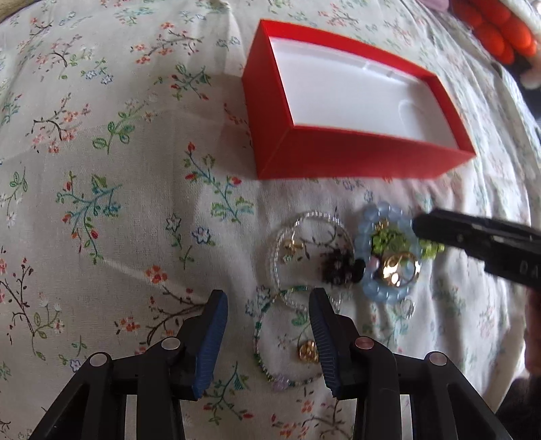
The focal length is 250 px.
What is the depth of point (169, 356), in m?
0.069
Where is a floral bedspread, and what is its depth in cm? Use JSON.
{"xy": [134, 205], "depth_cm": 12.1}
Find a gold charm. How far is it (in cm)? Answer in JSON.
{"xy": [308, 353], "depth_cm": 13.5}
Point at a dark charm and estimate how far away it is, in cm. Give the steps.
Pixel: (340, 268)
Opposite edges: (344, 249), (344, 284)
Apparent size = 284 − 249 = 35 px
Actual size ≈ 2.2 cm
Depth = focal length × actual size ÷ apparent size = 250 × 2.2 ÷ 35 = 15.7 cm
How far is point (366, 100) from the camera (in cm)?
15.0
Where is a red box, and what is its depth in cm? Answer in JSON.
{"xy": [291, 147], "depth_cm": 11.8}
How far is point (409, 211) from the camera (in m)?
0.183
